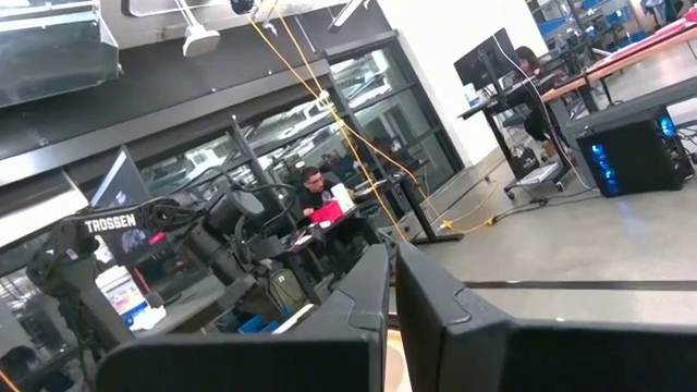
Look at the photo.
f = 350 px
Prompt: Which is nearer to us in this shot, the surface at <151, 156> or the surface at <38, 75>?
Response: The surface at <38, 75>

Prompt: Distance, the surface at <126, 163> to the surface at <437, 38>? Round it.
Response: 4.6 metres

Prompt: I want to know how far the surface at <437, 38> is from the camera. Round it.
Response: 4.8 metres

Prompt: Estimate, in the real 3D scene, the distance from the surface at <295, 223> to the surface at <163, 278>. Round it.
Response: 1.2 metres

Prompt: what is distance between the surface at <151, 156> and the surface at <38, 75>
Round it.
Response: 1.1 metres

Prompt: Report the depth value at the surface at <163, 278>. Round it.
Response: 3.1 metres

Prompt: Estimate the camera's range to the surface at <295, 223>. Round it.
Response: 3.5 metres

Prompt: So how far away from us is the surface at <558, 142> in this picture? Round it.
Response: 3.3 metres

